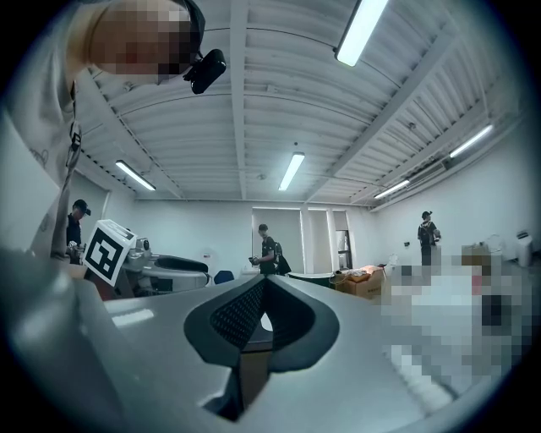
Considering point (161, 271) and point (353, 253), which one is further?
point (353, 253)

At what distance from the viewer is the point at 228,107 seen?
127.8 cm

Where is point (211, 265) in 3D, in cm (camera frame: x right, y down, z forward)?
(-153.7, 138.3, 306.1)

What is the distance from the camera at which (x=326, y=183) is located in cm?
280.1

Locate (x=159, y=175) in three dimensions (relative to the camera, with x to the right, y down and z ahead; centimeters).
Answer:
(-247.8, -85.1, 227.1)

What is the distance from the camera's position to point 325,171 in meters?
2.680

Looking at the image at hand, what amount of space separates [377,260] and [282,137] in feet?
17.341

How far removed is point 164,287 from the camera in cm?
13.8

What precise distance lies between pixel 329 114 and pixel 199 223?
3795 millimetres

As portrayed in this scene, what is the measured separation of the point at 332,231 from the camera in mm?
3993

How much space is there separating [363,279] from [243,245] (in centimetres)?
304.7

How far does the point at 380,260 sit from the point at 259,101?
6039 mm

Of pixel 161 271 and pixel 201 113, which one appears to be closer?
pixel 161 271

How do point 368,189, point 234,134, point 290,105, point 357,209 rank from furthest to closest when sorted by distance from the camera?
point 357,209 → point 368,189 → point 234,134 → point 290,105

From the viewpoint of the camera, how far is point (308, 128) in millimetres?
1612

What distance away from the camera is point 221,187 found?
10.649 feet

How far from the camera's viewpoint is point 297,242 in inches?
147.83

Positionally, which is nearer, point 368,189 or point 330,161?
point 330,161

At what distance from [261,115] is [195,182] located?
7.683 ft

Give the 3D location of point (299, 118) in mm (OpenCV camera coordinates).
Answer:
(397, -1275, 1470)

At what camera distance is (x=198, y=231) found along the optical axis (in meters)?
3.287

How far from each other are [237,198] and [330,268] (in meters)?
3.608

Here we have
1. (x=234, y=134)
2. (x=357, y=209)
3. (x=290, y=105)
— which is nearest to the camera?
(x=290, y=105)
